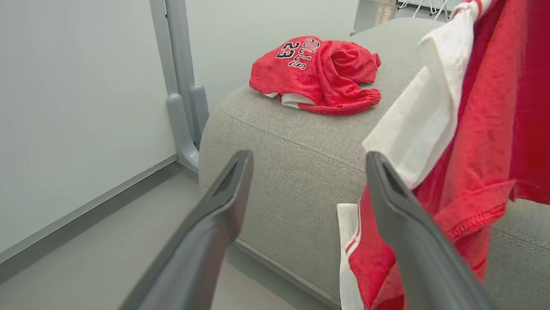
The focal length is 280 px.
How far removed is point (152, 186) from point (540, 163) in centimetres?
80.9

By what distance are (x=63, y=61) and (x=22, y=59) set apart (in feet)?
0.19

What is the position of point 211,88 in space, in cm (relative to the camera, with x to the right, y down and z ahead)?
(-17.1, -18.2, 79.8)

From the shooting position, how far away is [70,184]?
23.28 inches

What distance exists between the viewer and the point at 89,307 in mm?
529

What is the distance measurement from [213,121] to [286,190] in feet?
0.57

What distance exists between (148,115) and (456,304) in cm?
71.3

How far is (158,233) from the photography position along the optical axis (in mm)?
668

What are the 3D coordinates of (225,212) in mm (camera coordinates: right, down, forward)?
(-15, 18, 89)

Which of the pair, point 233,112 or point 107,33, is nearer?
point 233,112

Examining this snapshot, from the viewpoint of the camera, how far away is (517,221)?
0.27 metres

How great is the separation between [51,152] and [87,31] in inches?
9.02

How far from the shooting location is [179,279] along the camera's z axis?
0.07m

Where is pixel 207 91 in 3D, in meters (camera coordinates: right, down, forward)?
(-0.181, -0.170, 0.790)

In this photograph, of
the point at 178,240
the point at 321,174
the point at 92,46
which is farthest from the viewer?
the point at 92,46

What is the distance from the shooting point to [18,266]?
58.8 centimetres

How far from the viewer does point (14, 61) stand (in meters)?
0.46

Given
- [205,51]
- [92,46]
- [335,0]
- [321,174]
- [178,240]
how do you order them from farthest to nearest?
[335,0], [205,51], [92,46], [321,174], [178,240]

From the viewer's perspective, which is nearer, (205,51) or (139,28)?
(139,28)

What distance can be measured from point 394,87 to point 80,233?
734 millimetres

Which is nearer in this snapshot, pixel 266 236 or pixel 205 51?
pixel 266 236

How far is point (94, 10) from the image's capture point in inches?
20.45

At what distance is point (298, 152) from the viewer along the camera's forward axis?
38.2 centimetres
